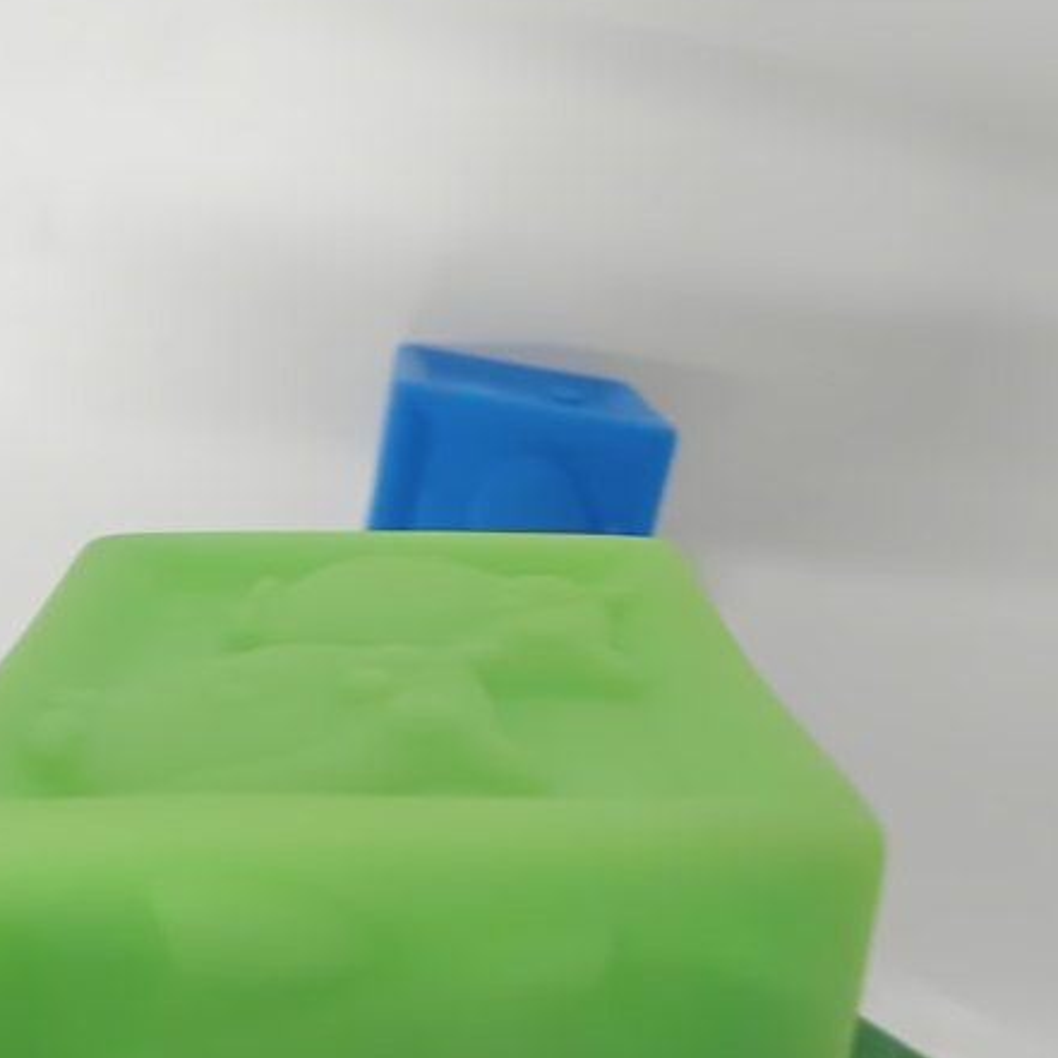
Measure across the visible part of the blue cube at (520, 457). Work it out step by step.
Physical size: about 5.3 cm
Endpoints: (383, 434), (663, 481)
Apparent size = sqrt((663 - 383)^2 + (481 - 434)^2) = 284 px
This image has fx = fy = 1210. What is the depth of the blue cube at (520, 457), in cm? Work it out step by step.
Depth = focal length * physical size / apparent size = 1210 * 5.3 / 284 = 22.6 cm
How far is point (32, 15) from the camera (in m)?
0.254
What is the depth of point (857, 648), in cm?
29.3
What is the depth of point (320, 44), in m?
0.255
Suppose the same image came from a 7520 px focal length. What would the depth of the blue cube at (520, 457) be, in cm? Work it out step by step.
Depth = focal length * physical size / apparent size = 7520 * 5.3 / 284 = 140.3 cm
